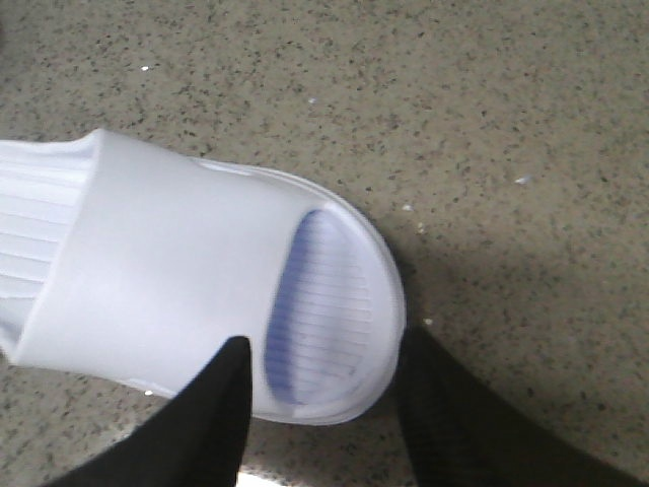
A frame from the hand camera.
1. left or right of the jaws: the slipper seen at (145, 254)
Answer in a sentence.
The slipper seen at (145, 254) is positioned to the gripper's left.
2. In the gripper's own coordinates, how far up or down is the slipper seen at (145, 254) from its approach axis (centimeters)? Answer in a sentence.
In the end effector frame, the vertical misalignment between the approach axis and the slipper seen at (145, 254) is 0.4 centimetres up.
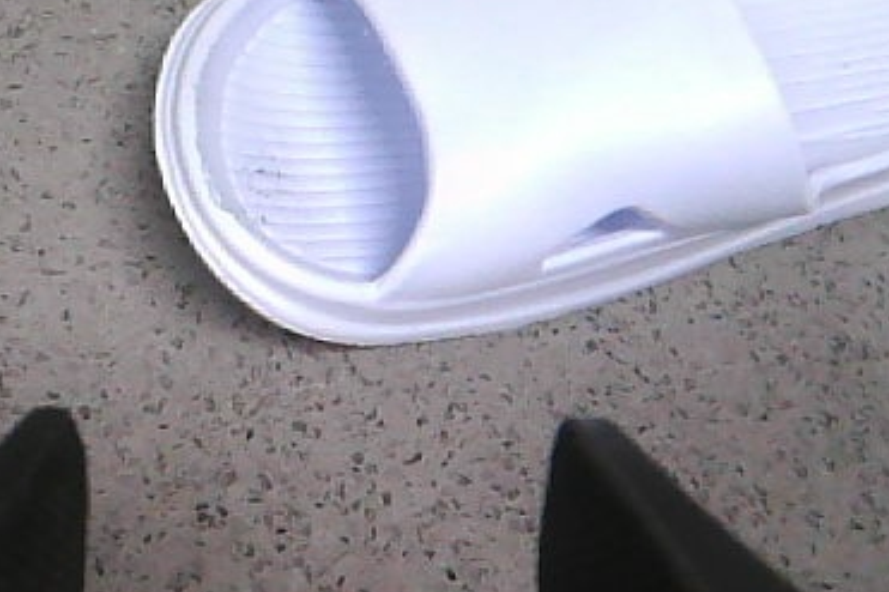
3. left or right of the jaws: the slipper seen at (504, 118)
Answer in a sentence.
The slipper seen at (504, 118) is positioned to the gripper's right.
